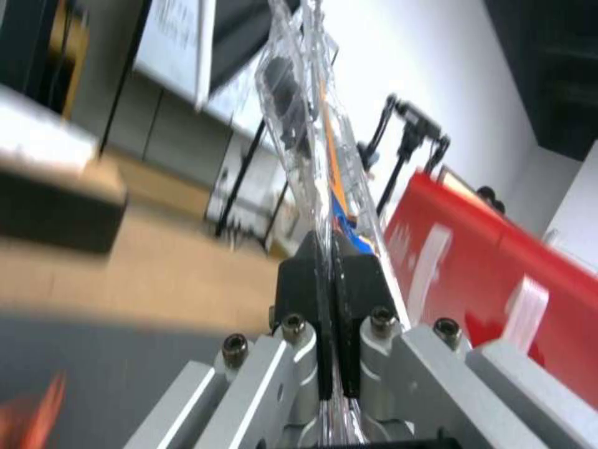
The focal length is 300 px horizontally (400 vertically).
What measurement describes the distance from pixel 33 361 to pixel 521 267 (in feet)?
1.587

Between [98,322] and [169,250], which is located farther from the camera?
[169,250]

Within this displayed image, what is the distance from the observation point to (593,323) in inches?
11.78

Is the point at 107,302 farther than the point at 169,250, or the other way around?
the point at 169,250

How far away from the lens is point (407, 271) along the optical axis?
412 mm

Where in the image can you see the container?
[299, 112]

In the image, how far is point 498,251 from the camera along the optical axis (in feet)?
1.111

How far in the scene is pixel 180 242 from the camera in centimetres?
56.7

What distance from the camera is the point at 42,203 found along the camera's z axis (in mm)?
361

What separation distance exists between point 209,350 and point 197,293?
101 mm

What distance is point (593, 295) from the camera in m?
0.300

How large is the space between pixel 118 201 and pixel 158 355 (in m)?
0.172

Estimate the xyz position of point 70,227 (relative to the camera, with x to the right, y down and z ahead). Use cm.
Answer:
(-29.2, -0.1, 39.1)

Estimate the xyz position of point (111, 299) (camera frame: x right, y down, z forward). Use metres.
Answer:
(-0.227, 0.065, 0.372)

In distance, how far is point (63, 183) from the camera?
1.199 ft

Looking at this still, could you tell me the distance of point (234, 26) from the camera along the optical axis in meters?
0.851

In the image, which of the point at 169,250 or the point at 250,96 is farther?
the point at 250,96

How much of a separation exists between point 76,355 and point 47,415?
0.265 feet
